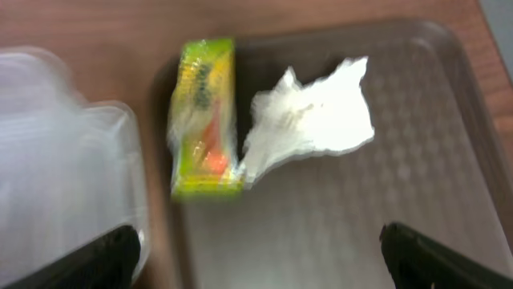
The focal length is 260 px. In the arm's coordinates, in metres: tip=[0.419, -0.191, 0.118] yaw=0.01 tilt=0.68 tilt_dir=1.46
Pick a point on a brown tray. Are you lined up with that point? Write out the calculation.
Brown tray: at (289, 237)
Going straight down, the gripper lands at: (242, 218)
Gap right in the picture ≈ 0.039 m
Gap up in the picture ≈ -0.014 m
Picture right, in the arm's axes = (cos(yaw), sin(yaw)) = (cos(0.01), sin(0.01)) = (1.000, 0.010)
Picture up, in the arm's axes = (-sin(yaw), cos(yaw)) = (-0.010, 1.000)
Move = gap right × picture right + gap up × picture up = 0.039 × (1.000, 0.010) + (-0.014) × (-0.010, 1.000) = (0.039, -0.014) m
New position = tip + move = (0.419, -0.191) + (0.039, -0.014) = (0.458, -0.205) m
Length of the move = √(0.039² + (-0.014)²) = 0.041 m
Lined up (within 0.02 m)? 0.041 ≥ 0.02, so no
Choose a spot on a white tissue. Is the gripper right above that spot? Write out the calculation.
White tissue: at (310, 117)
Going straight down, the gripper lands at: (242, 218)
Gap right in the picture ≈ 0.051 m
Gap up in the picture ≈ 0.078 m
Picture right, in the arm's axes = (cos(yaw), sin(yaw)) = (cos(0.01), sin(0.01)) = (1.000, 0.010)
Picture up, in the arm's axes = (-sin(yaw), cos(yaw)) = (-0.010, 1.000)
Move = gap right × picture right + gap up × picture up = 0.051 × (1.000, 0.010) + 0.078 × (-0.010, 1.000) = (0.050, 0.079) m
New position = tip + move = (0.419, -0.191) + (0.050, 0.079) = (0.469, -0.112) m
Length of the move = √(0.050² + 0.079²) = 0.093 m
Lined up (within 0.02 m)? 0.093 ≥ 0.02, so no
